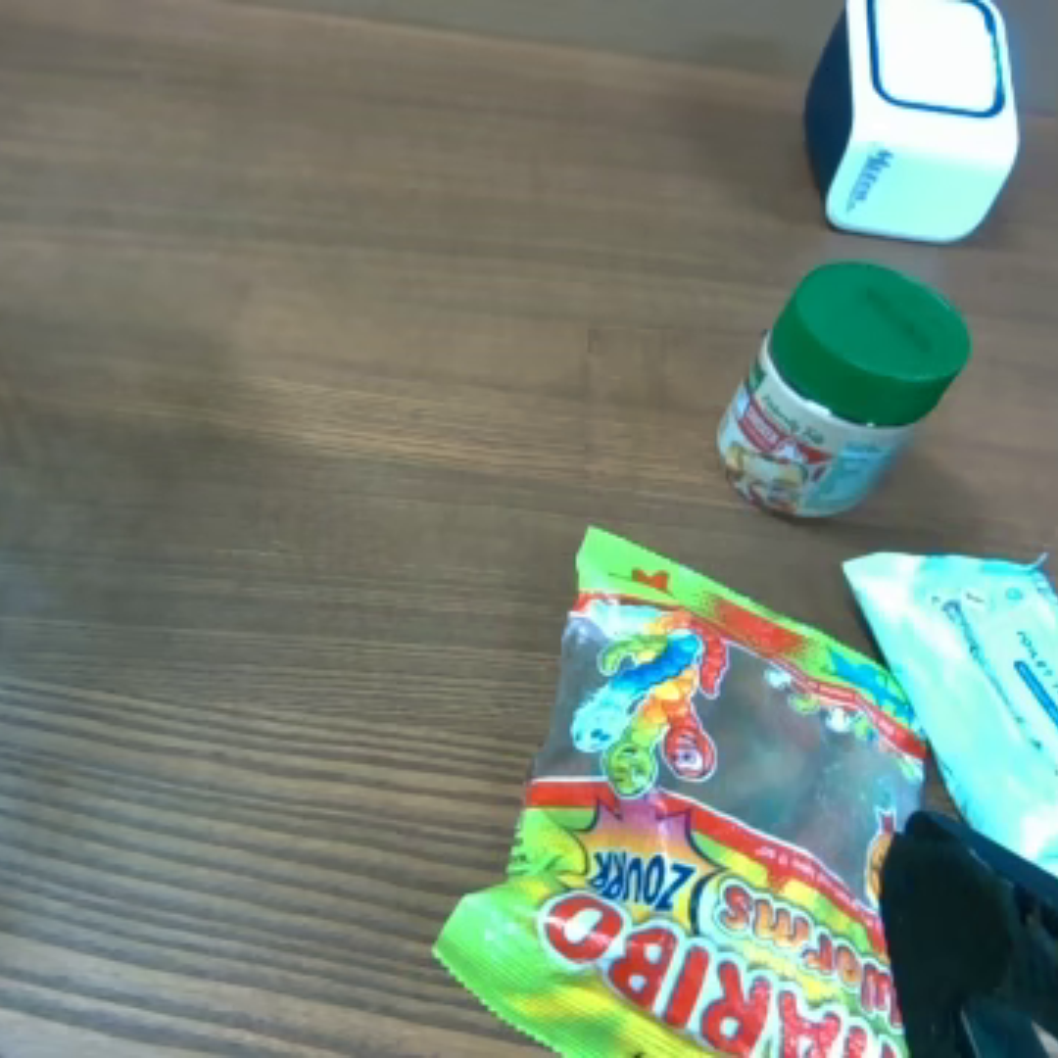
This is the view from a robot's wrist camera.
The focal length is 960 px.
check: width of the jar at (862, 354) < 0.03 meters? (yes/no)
no
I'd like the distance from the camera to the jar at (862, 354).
About 33.7 centimeters.
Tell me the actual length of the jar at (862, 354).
Around 10.1 centimeters long.
